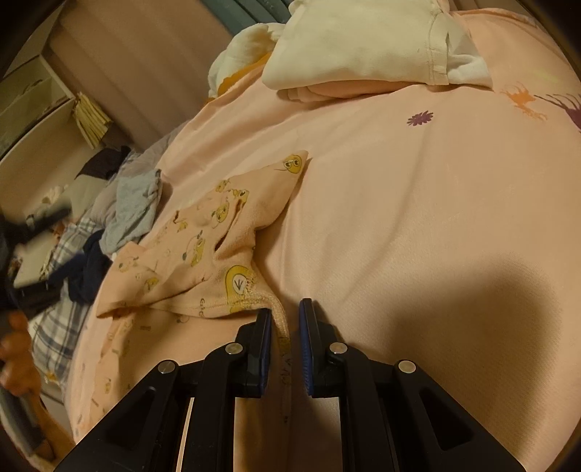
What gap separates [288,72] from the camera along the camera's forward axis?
226mm

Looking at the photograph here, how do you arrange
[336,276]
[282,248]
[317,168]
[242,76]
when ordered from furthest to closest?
[242,76]
[317,168]
[282,248]
[336,276]

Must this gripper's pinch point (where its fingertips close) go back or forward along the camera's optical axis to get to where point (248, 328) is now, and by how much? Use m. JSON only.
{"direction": "back", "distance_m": 0.033}

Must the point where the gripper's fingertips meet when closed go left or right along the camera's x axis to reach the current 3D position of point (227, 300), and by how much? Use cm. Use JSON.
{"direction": "left", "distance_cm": 4.0}

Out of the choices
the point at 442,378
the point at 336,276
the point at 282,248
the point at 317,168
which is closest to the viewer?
the point at 442,378

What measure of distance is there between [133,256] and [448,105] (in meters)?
0.417

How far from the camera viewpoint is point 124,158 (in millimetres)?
994

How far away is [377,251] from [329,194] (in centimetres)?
6.2

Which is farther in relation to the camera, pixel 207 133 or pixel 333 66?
pixel 207 133

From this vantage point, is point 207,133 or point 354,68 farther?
point 207,133

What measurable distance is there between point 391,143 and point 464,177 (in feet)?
0.217

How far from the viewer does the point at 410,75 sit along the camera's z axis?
149 millimetres

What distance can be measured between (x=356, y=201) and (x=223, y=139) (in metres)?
0.335

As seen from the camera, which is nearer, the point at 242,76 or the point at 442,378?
the point at 442,378

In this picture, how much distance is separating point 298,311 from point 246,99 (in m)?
0.387

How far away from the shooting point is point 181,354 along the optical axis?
140 millimetres

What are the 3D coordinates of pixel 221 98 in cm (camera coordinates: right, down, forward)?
(-13.9, -30.6, 36.6)

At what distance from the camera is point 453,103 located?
12.2 cm

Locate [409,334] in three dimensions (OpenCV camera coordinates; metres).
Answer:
(0.045, 0.032, 0.072)

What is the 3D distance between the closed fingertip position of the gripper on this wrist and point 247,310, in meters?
0.027

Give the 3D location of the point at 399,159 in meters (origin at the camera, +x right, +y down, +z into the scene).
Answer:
(0.072, -0.058, 0.126)

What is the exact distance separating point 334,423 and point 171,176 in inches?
22.03

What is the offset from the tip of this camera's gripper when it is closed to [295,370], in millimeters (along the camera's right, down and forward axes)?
(1, 20, -35)

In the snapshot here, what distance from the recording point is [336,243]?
0.395 ft

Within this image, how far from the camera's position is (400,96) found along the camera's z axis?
164 millimetres

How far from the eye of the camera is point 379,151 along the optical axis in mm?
142

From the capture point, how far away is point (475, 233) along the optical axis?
7.4 cm
